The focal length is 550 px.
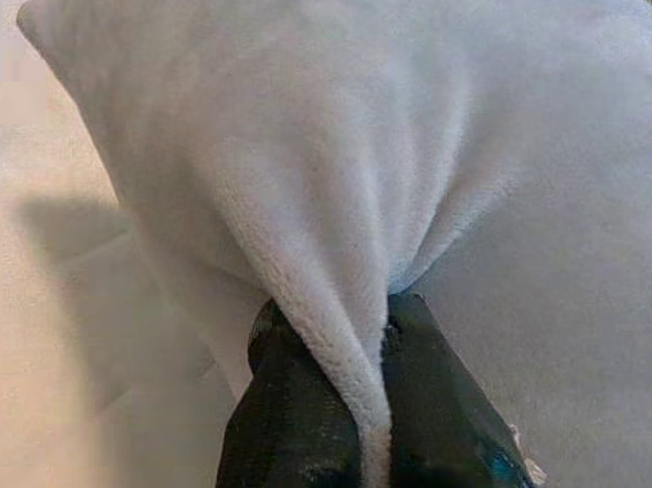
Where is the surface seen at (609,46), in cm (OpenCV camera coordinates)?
(6.4, -4.5, 12.7)

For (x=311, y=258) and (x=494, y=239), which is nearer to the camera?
(x=311, y=258)

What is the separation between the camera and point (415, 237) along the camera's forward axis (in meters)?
0.09

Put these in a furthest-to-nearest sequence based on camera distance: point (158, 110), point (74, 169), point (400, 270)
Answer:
point (74, 169) > point (158, 110) > point (400, 270)

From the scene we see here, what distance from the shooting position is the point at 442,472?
0.185 ft

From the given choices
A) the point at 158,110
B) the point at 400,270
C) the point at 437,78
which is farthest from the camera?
the point at 158,110

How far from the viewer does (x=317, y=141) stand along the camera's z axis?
0.282 ft

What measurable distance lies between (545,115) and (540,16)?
3.8 centimetres

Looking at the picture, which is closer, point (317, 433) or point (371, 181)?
point (317, 433)

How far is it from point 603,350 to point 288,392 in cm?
5.3

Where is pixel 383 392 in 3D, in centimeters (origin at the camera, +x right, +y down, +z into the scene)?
(0.7, 1.8, 6.5)

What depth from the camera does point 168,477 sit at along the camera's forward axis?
0.24m

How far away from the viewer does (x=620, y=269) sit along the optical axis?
0.304 ft

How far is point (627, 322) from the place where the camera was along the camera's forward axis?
0.09 m

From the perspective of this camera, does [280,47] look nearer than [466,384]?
No

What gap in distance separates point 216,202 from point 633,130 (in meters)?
0.08

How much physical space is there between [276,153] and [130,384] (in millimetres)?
224

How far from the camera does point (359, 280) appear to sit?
0.07m

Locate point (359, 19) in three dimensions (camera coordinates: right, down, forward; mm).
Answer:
(7, -49, 120)

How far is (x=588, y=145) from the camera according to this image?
0.347 ft

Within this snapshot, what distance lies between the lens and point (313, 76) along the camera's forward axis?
0.10 metres

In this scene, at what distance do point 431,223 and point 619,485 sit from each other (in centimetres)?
4.6

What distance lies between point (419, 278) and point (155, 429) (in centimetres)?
21.1
